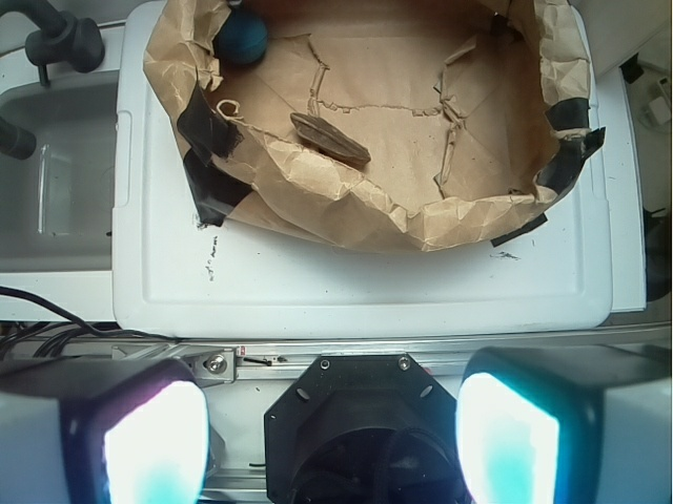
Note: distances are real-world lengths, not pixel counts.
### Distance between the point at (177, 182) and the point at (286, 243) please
Roughly 107 millimetres.

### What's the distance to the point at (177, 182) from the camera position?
Roughly 289 millimetres.

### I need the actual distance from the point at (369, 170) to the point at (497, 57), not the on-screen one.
Roughly 149 millimetres.

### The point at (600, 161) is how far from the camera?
Roughly 279 millimetres.

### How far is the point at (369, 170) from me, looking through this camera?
Roughly 287 millimetres.

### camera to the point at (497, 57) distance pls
Roughly 282 millimetres.

